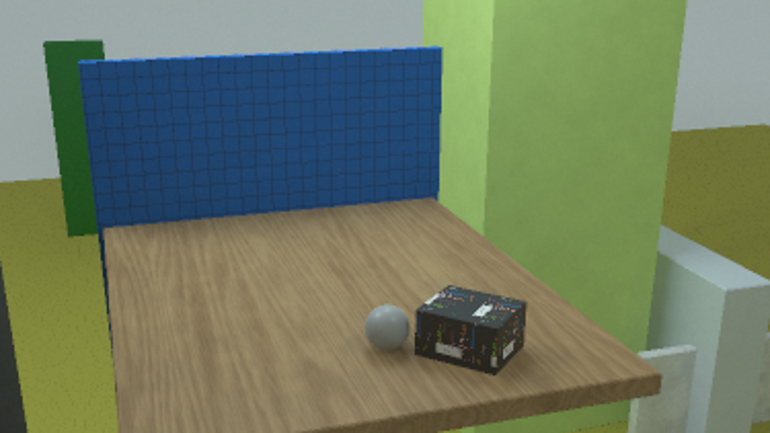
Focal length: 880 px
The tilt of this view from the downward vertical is 72 degrees.
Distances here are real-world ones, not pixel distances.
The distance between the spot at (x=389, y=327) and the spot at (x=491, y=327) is 5.1 inches.
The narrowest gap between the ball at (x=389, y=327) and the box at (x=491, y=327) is 0.4 inches.
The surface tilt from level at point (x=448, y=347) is 90 degrees.
